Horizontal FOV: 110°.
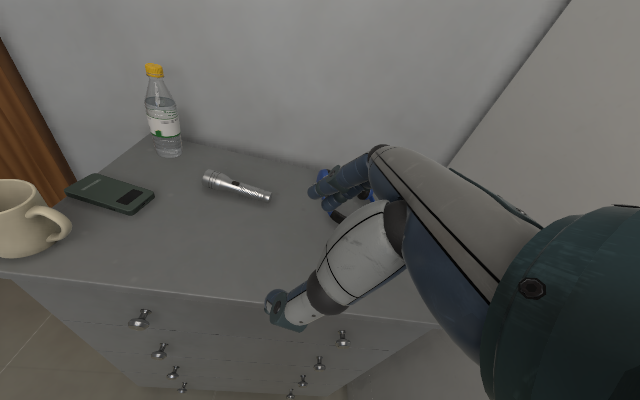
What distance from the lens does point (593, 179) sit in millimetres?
381

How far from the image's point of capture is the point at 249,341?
1.811 feet

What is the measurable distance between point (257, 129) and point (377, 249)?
0.66m

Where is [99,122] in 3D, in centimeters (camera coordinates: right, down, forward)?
(-63.8, -22.4, 65.6)

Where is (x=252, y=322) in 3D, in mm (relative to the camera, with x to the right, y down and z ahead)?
(-142, 257, 476)

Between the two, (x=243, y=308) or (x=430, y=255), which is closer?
(x=430, y=255)

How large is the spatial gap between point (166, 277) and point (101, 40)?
57.9 cm

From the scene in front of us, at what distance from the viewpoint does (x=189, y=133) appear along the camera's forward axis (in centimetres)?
67.7

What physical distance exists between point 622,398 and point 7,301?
71.65 inches

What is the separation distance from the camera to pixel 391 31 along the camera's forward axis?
1.690ft

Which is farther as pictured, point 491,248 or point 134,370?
point 134,370

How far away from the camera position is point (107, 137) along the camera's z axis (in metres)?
0.69

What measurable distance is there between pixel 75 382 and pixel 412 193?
1.49 metres

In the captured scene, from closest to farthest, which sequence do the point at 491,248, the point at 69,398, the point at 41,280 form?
the point at 491,248 < the point at 41,280 < the point at 69,398

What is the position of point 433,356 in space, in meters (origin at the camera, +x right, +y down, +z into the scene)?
(0.318, 0.439, 0.636)

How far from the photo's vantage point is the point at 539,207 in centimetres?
45.1

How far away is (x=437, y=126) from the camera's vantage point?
0.66 metres

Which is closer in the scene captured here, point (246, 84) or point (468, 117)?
point (246, 84)

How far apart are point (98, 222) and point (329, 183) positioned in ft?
1.63

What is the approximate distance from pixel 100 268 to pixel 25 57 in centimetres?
61.0

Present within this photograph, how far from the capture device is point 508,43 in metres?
0.53

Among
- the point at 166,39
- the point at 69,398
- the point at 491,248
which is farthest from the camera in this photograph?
the point at 69,398

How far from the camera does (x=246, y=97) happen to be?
2.000 ft
